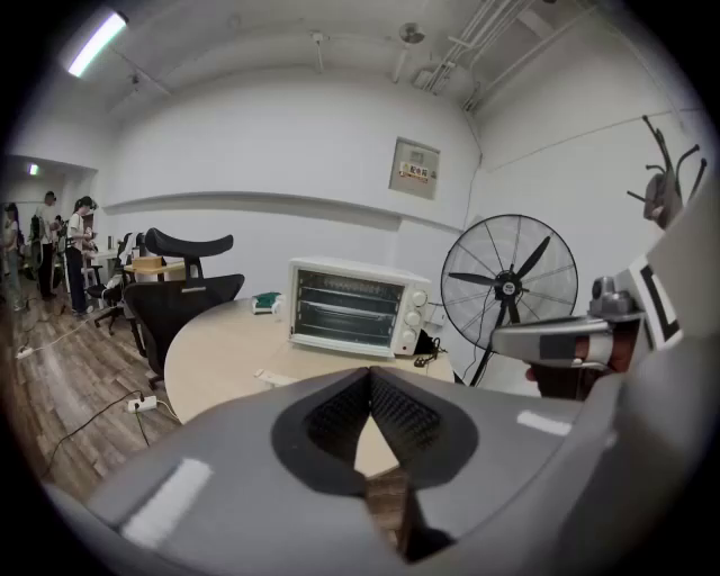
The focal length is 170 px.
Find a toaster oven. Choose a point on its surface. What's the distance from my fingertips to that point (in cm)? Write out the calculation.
Where the fingertips would meet: at (374, 364), depth ~ 11.0 cm
Toaster oven: at (354, 306), depth ~ 53.4 cm
Ahead = object depth - fingertip depth = 53.4 - 11.0 = 42.4 cm
Right of the fingertips ~ -3.5 cm
Down from the fingertips ~ 1.0 cm
Total distance = sqrt(ahead**2 + right**2 + down**2) = sqrt(42.4**2 + (-3.5)**2 + 1.0**2) = 42.6 cm
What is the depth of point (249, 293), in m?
1.502
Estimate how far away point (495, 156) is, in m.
1.128
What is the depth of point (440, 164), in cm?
134.4
